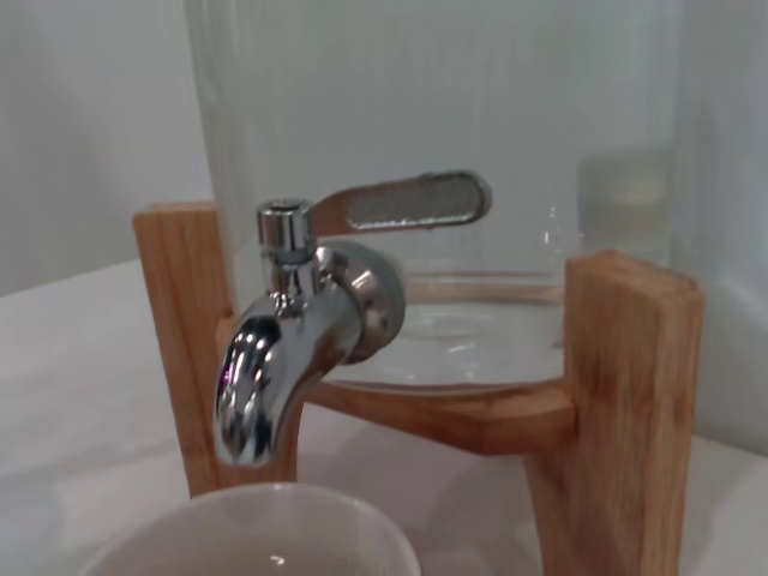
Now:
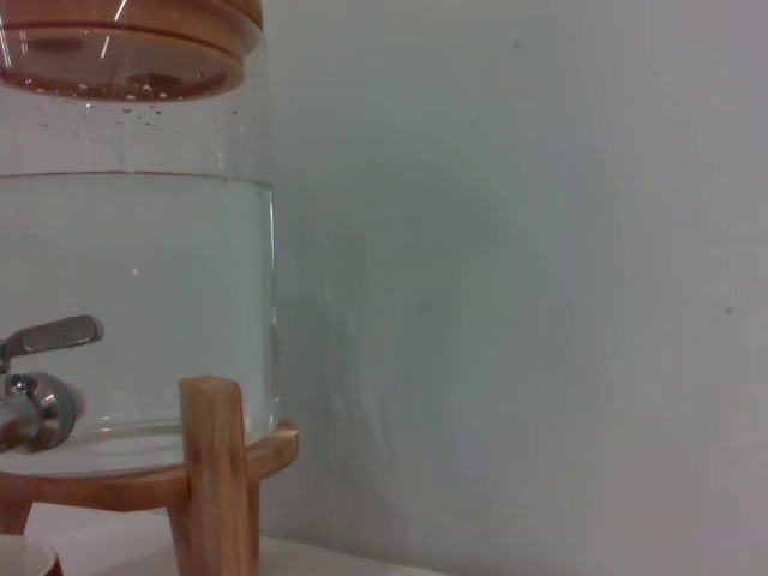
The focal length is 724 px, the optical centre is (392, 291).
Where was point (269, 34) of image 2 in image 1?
out of view
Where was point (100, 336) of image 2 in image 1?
[486, 210]
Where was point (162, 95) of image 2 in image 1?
out of view
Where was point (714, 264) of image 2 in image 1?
out of view
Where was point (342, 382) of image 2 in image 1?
[692, 206]
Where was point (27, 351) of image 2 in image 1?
[351, 229]
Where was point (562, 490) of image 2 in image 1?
out of view
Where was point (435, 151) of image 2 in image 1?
out of view
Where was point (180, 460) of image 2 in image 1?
[556, 375]
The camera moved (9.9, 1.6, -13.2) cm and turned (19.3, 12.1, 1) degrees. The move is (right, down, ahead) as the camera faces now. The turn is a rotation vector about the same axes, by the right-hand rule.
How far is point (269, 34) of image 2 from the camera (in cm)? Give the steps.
In image 1: out of view, so can't triangulate
Depth by eye ≈ 50.0 cm
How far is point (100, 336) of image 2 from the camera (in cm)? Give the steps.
In image 1: (486, 210)
Lens distortion: small
Corrected for the turn = (486, 210) rotated by (-19.3, -12.1, -1) degrees = (332, 457)
Parallax in x = 332 - 100 = 232 px
Pixels from centre = 332 - 392 = -60 px
Depth = (focal length · move right - pixels from centre · move ahead) / parallax = (724 · 9.9 - (-60) · (-13.2)) / 232 = (7167.6 - 792) / 232 = 6375.6 / 232 = 27.5 cm
